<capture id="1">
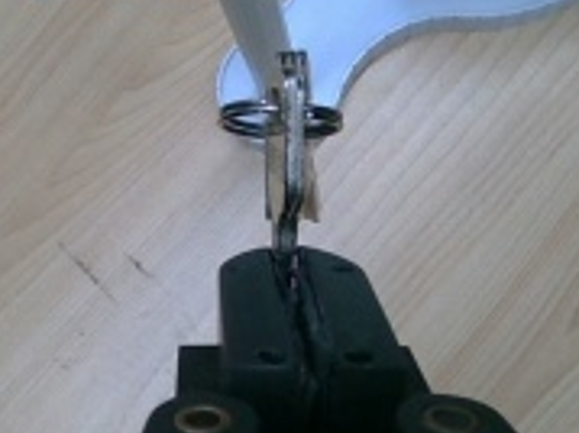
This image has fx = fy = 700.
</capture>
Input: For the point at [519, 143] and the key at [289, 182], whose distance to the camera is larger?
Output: the point at [519, 143]
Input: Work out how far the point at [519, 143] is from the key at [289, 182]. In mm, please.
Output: approx. 241 millimeters
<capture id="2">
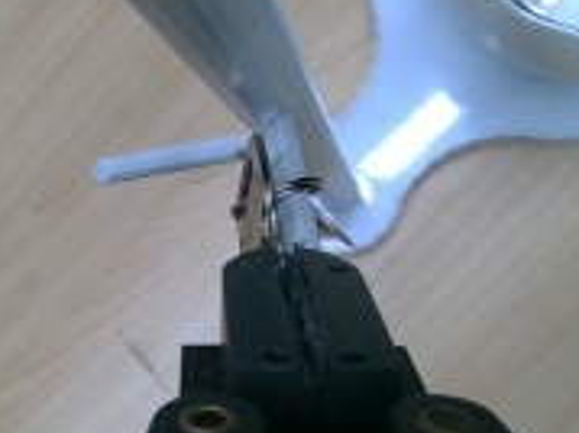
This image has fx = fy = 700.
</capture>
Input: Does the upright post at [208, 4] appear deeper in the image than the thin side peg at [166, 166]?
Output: no
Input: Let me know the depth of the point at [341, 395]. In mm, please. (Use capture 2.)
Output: approx. 80 millimeters
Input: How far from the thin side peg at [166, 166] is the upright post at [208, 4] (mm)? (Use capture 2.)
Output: approx. 102 millimeters
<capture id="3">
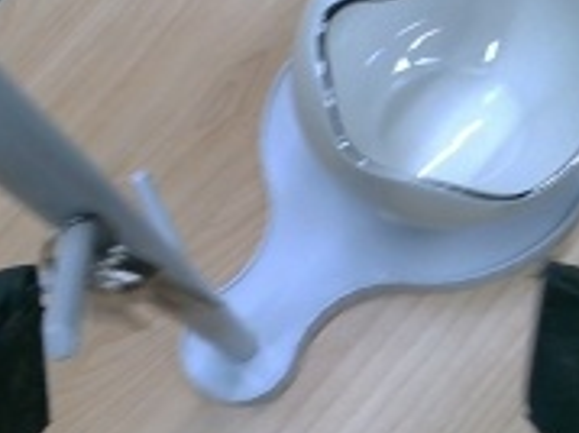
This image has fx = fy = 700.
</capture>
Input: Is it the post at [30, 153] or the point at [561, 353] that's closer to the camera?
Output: the point at [561, 353]
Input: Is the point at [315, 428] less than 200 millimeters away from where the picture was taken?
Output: no
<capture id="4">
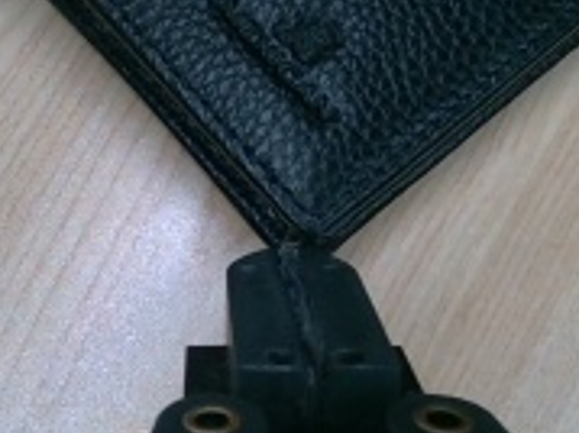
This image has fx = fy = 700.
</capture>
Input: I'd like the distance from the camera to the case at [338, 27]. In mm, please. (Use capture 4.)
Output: approx. 115 millimeters
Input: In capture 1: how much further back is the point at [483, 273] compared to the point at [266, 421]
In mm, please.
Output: approx. 246 millimeters
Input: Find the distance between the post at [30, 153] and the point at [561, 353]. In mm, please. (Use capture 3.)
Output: approx. 106 millimeters
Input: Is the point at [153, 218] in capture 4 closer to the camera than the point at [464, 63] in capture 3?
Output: yes
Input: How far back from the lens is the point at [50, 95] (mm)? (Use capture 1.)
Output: approx. 352 millimeters
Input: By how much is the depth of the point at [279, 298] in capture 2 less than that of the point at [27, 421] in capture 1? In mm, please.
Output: 229 millimeters
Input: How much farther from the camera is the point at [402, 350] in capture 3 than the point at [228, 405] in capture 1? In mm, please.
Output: 262 millimeters
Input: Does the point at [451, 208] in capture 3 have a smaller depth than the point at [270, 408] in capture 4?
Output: no
